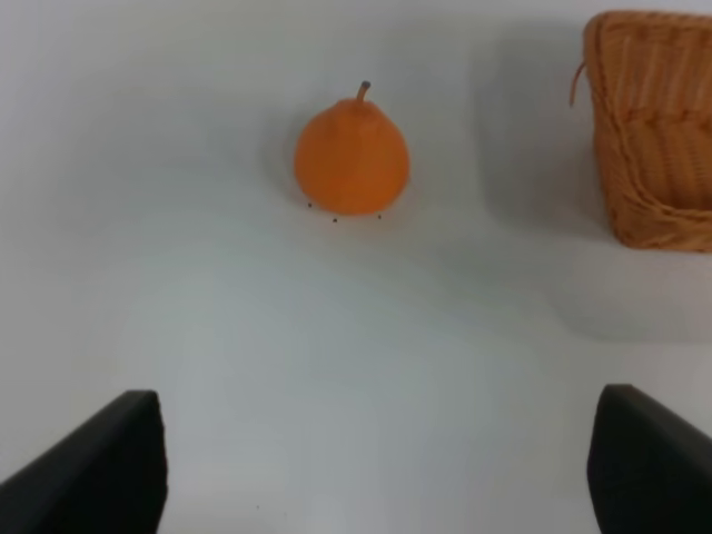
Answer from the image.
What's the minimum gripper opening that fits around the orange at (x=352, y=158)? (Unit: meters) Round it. 0.08
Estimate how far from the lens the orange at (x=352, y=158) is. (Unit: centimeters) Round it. 45
